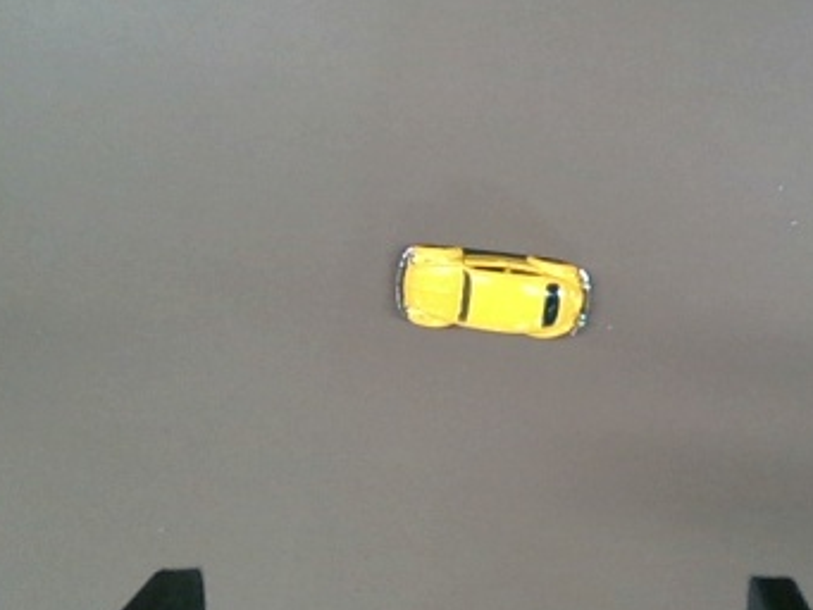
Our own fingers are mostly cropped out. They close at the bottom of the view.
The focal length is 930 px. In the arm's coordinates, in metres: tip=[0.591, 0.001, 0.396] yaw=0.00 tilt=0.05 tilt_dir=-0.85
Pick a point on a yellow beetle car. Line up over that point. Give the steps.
Yellow beetle car: at (487, 291)
Going straight down, the gripper lands at: (498, 265)
Error right in the image ≈ -0.006 m
Error up in the image ≈ -0.013 m
Image right, in the arm's axes = (cos(yaw), sin(yaw)) = (cos(0.00), sin(0.00)) = (1.000, 0.000)
Image up, in the arm's axes = (-sin(yaw), cos(yaw)) = (0.000, 1.000)
Move = error right × image right + error up × image up = -0.006 × (1.000, 0.000) + (-0.013) × (0.000, 1.000) = (-0.006, -0.013) m
Goal = tip + move = (0.591, 0.001) + (-0.006, -0.013) = (0.585, -0.012) m
Distance to move = √((-0.006)² + (-0.013)²) = 0.014 m
Lined up before moving (within 0.02 m)? 0.014 < 0.02, so yes
